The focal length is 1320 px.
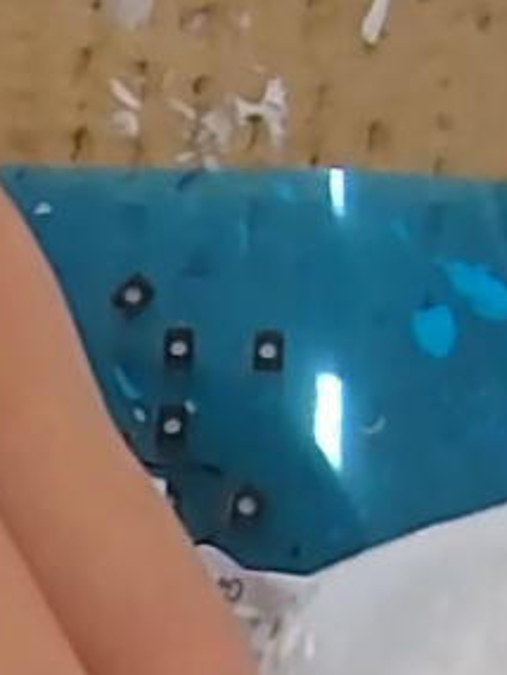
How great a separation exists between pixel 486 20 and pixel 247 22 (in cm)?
2.6

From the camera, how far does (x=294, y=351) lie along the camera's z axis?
12.9cm

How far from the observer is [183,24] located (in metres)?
0.144

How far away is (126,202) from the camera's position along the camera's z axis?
13.6 cm

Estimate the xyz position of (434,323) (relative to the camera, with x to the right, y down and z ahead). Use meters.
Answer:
(0.018, -0.001, 0.130)

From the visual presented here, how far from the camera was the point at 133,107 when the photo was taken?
14.0 cm

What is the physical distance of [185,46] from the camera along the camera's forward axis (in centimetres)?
14.3

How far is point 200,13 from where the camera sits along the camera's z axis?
144 mm

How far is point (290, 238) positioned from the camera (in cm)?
13.4

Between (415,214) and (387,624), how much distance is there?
42mm

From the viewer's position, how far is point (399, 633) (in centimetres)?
11.3

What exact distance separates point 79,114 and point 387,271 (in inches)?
1.45

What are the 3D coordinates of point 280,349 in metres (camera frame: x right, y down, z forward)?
(0.003, 0.001, 0.128)

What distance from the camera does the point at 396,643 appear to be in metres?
0.112

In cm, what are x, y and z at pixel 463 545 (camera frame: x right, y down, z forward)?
(1.8, 1.8, 11.5)
